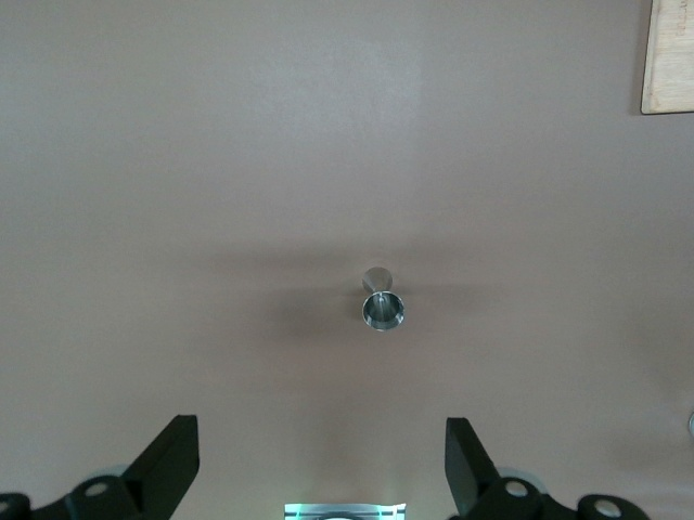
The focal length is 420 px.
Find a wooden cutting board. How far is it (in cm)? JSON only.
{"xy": [668, 80], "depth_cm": 50.4}
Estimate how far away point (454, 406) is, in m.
0.640
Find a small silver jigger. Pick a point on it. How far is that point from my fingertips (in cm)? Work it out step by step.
Where the fingertips would meet: at (324, 423), depth ≈ 16.4 cm
Small silver jigger: at (384, 309), depth ≈ 51.2 cm
Forward = object depth - fingertip depth = 51.2 - 16.4 = 34.8 cm
Right of the fingertips ≈ 5.1 cm
Down from the fingertips ≈ -0.8 cm
Total distance = √(forward² + right² + down²) = √(34.8² + 5.1² + (-0.8)²) = 35.2 cm
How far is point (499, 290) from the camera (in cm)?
59.1
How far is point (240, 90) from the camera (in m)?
0.517
